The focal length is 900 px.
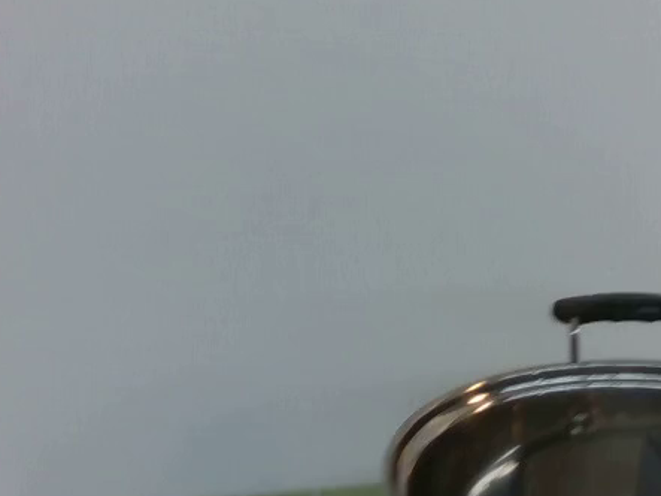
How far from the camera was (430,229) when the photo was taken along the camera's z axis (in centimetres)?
57.1

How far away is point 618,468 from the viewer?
0.475 meters

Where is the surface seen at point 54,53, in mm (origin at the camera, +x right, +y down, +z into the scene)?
(-159, -112, 530)

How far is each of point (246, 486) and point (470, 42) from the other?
331mm

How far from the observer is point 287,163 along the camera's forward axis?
0.552m

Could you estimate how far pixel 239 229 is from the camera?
0.564m

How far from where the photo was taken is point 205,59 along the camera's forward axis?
53.1 centimetres

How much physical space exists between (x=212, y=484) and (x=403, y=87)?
299 millimetres

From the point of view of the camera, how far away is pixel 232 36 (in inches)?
20.77

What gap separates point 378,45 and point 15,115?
217 millimetres

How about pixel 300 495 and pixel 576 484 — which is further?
pixel 300 495

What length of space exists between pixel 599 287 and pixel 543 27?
0.174 meters

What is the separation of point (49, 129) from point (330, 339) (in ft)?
0.711

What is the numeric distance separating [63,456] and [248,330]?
0.152 meters

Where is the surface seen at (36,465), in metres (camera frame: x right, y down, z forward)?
(-0.196, 0.145, 0.608)

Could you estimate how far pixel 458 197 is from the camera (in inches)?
22.28

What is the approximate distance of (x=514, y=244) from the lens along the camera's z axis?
0.579m

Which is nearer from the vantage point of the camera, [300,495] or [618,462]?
[618,462]

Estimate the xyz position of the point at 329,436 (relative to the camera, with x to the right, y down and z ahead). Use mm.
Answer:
(-1, 130, 615)

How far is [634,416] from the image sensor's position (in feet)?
1.548
